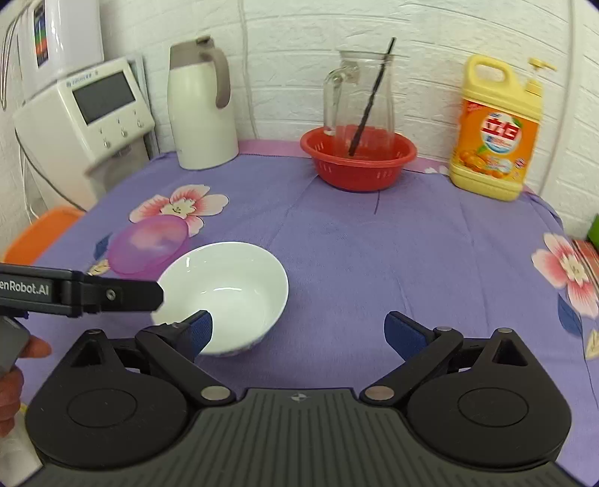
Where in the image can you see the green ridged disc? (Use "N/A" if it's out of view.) N/A
Locate the white thermos jug with one point. (Use "N/A" if it's out of view.) [200, 105]
Find a white bowl and give the pixel. (Use "N/A" if it's out of view.) [232, 292]
Based on this photo, what's the distance between the point at [401, 39] and the yellow detergent bottle at [496, 127]? A rough figure will do. Spell it out. (Use "N/A" if it's out of view.) Two hundred twenty-two millimetres
Give the pixel coordinates of a white appliance. (Use "N/A" if it's out of view.) [90, 123]
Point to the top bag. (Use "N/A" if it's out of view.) N/A
